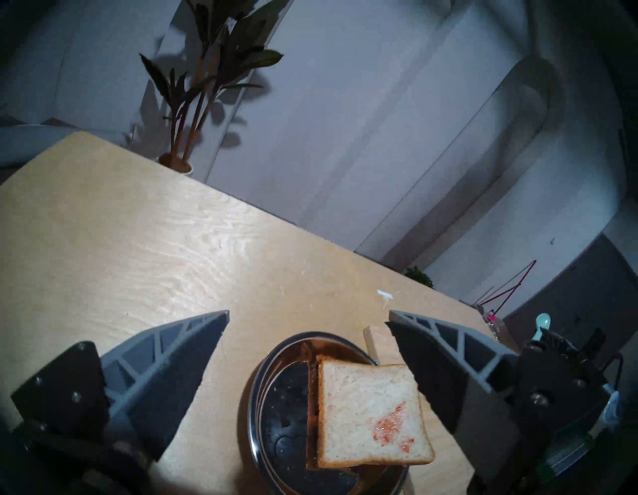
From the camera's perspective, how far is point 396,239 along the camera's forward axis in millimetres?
2286

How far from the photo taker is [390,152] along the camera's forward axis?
5.102 feet

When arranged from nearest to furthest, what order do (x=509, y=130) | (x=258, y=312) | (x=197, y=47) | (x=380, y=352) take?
(x=258, y=312)
(x=380, y=352)
(x=197, y=47)
(x=509, y=130)

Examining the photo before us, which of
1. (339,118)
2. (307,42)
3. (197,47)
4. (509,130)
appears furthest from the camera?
(509,130)

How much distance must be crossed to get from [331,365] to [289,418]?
0.08 m

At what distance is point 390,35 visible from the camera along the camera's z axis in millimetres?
1258

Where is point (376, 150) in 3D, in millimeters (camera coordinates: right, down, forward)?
(406, -621, 1538)

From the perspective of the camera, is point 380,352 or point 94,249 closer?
point 94,249

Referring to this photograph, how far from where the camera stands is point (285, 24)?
46.79 inches

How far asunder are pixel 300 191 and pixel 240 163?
1.589 feet

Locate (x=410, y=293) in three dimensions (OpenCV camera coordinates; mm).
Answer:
(243, 120, 594)

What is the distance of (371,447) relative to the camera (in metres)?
0.22

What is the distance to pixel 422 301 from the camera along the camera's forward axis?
60.1 centimetres

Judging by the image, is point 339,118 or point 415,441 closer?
point 415,441

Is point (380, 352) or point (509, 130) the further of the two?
point (509, 130)

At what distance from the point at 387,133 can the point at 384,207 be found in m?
0.56

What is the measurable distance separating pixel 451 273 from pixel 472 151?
1234mm

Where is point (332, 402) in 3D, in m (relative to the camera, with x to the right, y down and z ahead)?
(0.020, 0.173, 0.253)

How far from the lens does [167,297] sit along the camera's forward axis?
0.26m

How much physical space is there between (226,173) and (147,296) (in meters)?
1.65

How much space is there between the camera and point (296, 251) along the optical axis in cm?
45.2

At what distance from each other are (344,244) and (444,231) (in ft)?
3.43

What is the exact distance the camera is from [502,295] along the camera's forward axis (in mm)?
3131
